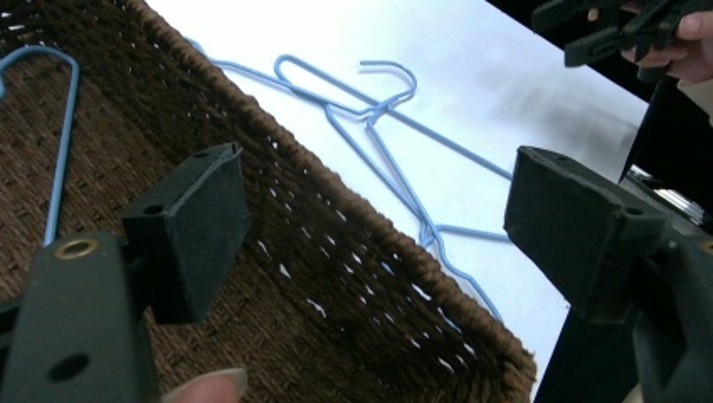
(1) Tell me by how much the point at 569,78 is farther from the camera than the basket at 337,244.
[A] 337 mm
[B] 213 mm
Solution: [A]
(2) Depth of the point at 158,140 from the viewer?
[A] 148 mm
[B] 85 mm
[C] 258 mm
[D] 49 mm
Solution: [C]
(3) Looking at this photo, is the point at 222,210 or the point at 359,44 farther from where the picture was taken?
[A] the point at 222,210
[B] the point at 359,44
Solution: [B]
